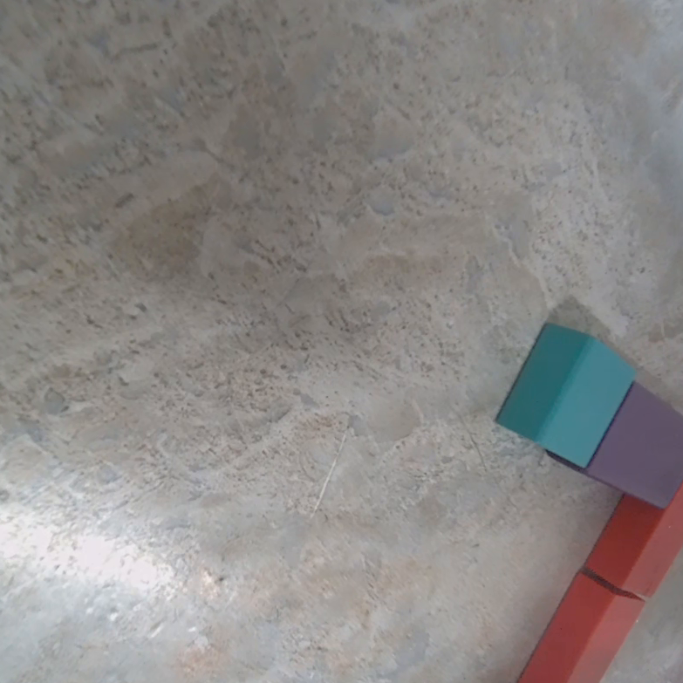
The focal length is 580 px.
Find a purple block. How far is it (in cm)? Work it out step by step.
Location: (646, 446)
Edges: (622, 491), (673, 409)
Span in the image = √((673 − 622)² + (491 − 409)²) = 97 px
Physical span ≈ 2.9 cm
Depth = focal length × physical span / span in the image = 580 × 2.9 / 97 = 17.3 cm
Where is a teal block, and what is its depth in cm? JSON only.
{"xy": [568, 393], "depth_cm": 15.5}
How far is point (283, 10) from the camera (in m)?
0.10
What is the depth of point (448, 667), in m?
0.20
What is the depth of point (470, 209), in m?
0.14
